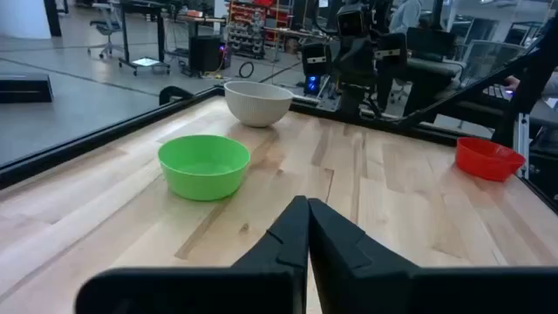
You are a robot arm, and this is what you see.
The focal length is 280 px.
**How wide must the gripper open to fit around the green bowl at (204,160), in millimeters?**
99

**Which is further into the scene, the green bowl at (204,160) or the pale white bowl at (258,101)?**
pale white bowl

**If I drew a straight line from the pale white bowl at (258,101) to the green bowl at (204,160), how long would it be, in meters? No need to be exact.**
0.20

